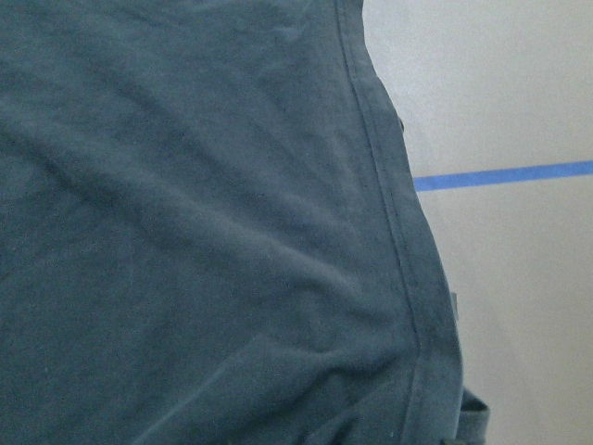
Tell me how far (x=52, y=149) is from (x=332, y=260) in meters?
0.188

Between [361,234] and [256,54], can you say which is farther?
[256,54]

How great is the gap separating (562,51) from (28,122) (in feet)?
1.243

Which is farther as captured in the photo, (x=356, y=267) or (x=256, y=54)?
(x=256, y=54)

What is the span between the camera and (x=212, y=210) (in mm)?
258

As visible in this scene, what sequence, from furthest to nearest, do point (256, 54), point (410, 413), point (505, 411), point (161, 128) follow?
1. point (256, 54)
2. point (161, 128)
3. point (505, 411)
4. point (410, 413)

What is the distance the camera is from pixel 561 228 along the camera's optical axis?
271 mm

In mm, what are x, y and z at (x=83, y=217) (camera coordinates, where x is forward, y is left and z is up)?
(257, 128, 2)

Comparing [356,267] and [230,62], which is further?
[230,62]

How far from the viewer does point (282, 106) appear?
283 mm

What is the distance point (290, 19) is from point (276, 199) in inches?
5.59

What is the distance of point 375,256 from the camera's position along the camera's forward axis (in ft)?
0.822

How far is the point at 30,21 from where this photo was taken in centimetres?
30.2

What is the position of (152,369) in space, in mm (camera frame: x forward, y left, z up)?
(231, 78, -80)

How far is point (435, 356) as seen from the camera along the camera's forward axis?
22.1cm

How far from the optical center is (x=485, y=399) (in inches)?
9.27

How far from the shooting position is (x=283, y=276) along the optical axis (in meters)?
0.243

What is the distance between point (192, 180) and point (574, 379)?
250 mm

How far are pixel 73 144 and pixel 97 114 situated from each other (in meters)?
0.025

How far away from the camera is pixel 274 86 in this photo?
0.288m

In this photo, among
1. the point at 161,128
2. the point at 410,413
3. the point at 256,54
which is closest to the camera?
the point at 410,413

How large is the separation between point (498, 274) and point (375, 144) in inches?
4.32

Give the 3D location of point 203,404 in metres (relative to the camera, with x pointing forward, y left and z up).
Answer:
(0.224, 0.049, -0.096)
